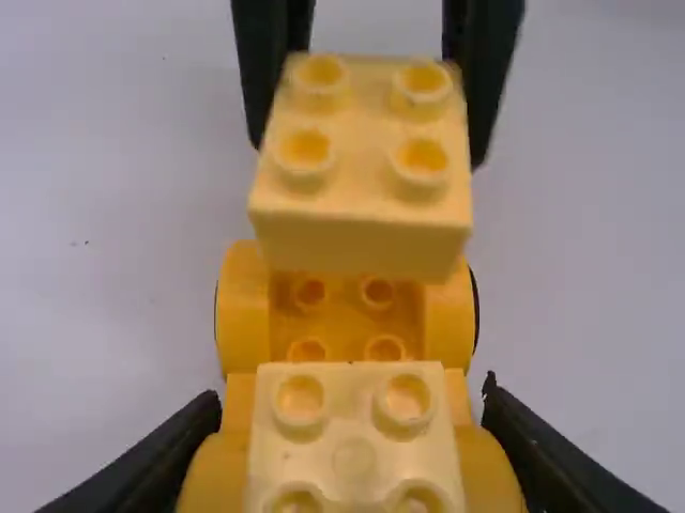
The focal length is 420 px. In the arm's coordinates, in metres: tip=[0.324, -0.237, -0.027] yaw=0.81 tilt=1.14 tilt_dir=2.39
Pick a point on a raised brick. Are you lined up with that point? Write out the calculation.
Raised brick: at (362, 237)
Spot straight below the gripper: (353, 412)
Offset right in the picture ≈ 0.003 m
Offset up in the picture ≈ 0.010 m
Picture right, in the arm's axes = (cos(yaw), sin(yaw)) = (cos(0.81), sin(0.81)) = (0.689, 0.724)
Picture up, in the arm's axes = (-sin(yaw), cos(yaw)) = (-0.724, 0.689)
Move = offset right · picture right + offset up · picture up = 0.003 · (0.689, 0.724) + 0.010 · (-0.724, 0.689) = (-0.005, 0.009) m
New position = tip + move = (0.324, -0.237) + (-0.005, 0.009) = (0.319, -0.228) m
Length of the move = √((-0.005)² + 0.009²) = 0.010 m
Lined up (within 0.02 m)? 0.010 < 0.02, so yes
